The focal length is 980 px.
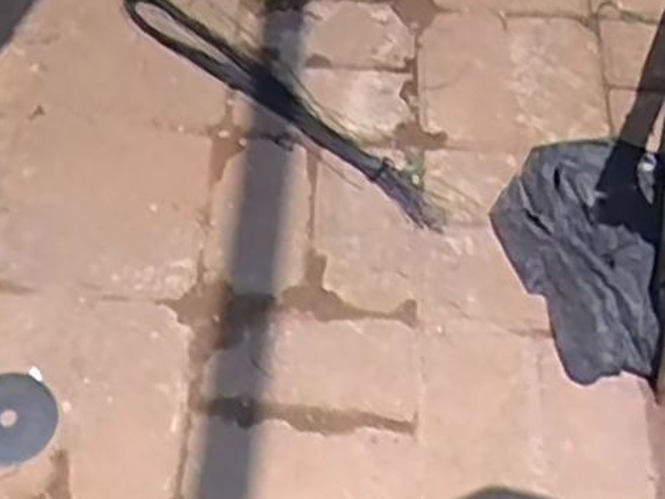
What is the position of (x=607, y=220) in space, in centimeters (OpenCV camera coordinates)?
(28.0, -3.0, 102.0)

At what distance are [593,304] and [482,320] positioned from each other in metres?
0.11

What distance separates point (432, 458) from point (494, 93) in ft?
1.48

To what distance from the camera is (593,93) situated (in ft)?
3.82

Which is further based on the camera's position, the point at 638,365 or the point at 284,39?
the point at 284,39

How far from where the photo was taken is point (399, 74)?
3.851ft

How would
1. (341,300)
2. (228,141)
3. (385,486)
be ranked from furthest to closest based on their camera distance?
(228,141) → (341,300) → (385,486)

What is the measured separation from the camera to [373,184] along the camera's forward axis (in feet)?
3.51

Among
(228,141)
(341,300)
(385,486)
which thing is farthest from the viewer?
(228,141)

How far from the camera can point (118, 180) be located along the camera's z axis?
105.5 cm

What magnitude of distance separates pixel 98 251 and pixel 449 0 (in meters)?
0.57

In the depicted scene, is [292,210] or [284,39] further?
[284,39]

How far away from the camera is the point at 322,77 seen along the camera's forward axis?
1.17 metres

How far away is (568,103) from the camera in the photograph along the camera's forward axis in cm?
115.4

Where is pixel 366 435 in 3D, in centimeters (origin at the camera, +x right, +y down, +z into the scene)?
(3.2, 17.3, 92.0)

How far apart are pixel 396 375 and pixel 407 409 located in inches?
1.39

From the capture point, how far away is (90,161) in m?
1.07

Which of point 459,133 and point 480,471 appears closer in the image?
point 480,471

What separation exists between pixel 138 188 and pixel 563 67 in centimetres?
53.5

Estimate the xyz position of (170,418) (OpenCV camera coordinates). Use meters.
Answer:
(-0.152, 0.158, 0.909)

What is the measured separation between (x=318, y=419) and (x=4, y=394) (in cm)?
29.7

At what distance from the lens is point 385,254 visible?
1.02 m

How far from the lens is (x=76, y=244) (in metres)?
1.01
